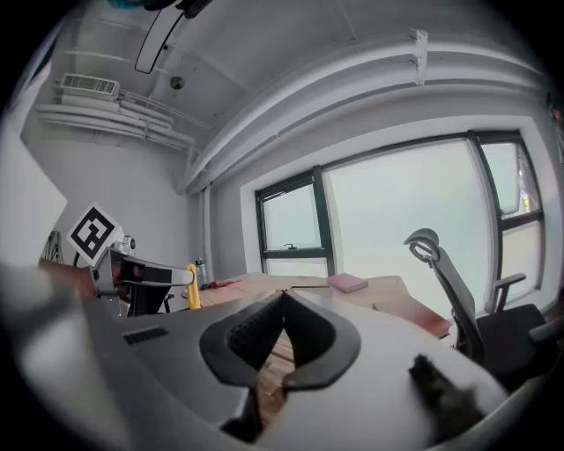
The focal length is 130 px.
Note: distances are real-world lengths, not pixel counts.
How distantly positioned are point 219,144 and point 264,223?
1.09 m

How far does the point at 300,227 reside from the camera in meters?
1.52

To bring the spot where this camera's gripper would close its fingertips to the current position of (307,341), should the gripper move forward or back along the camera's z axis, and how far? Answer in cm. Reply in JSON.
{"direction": "back", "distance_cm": 3.8}

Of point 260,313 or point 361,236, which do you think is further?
point 361,236

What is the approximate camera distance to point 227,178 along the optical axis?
1.83m

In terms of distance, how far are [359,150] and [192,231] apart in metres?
2.58

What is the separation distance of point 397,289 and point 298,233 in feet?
3.72

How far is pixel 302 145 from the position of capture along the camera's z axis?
1.13m

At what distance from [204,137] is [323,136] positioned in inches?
94.81

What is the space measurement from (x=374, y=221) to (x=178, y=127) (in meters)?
3.28

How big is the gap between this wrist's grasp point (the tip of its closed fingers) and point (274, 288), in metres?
0.86

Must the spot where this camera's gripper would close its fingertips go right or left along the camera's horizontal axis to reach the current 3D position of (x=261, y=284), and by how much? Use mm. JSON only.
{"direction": "left", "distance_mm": 174}

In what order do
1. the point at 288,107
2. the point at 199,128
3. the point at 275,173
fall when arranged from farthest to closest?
the point at 199,128, the point at 275,173, the point at 288,107

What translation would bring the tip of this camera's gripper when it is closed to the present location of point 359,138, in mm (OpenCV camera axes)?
(616, -754, 771)

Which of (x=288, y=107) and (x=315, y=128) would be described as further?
(x=315, y=128)

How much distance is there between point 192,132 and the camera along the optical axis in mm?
1904

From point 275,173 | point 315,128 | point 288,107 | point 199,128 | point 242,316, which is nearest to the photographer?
point 242,316

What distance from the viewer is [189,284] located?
178 mm

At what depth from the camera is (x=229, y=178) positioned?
180.6cm

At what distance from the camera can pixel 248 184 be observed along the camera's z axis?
159.6 centimetres

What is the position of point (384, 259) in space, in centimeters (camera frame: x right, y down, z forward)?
(90.3, 30.7, 101.5)

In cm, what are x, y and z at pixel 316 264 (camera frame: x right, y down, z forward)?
(34.7, 42.3, 137.3)

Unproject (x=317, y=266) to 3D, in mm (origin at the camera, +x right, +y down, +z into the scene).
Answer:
(355, 441, 1366)

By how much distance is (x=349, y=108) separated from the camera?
32.19 inches

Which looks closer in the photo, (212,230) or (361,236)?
(361,236)

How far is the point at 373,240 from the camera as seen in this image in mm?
1084

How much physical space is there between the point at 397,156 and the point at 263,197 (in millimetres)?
1610
